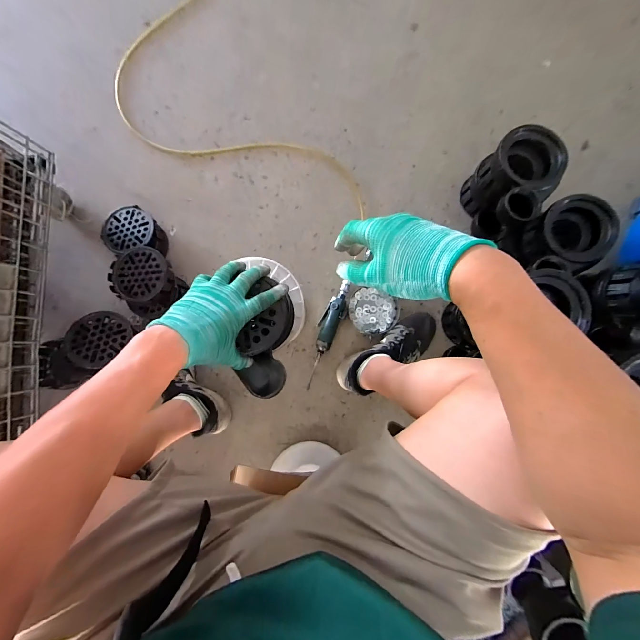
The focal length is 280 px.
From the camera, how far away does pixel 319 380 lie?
0.749 metres

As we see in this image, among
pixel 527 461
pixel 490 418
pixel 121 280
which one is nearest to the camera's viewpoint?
pixel 527 461

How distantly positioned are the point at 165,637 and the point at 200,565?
0.070 m

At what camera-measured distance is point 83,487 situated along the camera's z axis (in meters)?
0.245

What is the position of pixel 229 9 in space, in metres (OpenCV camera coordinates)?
(-0.252, -0.866, 0.772)

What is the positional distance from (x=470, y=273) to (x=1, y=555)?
399 mm

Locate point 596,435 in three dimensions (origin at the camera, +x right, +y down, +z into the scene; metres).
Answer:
(0.184, 0.077, 0.184)

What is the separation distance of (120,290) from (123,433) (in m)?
0.502

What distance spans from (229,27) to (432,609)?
126.7 cm

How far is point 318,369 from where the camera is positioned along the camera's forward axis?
74.9 cm

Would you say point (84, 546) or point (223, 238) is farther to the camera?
point (223, 238)

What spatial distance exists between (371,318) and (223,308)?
1.509ft

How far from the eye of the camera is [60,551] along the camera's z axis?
230mm

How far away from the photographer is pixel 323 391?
74.9cm

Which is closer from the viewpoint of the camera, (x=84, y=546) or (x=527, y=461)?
(x=527, y=461)

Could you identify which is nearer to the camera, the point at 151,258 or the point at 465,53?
the point at 151,258

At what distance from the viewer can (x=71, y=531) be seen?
0.778ft

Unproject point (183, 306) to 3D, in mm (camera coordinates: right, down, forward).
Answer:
(-182, -18, 368)

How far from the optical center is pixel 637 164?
68.8cm

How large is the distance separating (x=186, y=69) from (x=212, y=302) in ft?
2.660

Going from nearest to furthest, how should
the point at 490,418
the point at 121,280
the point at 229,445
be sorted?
the point at 490,418 < the point at 121,280 < the point at 229,445

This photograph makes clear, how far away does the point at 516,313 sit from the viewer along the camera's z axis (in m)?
0.202

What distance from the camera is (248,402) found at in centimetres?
73.6
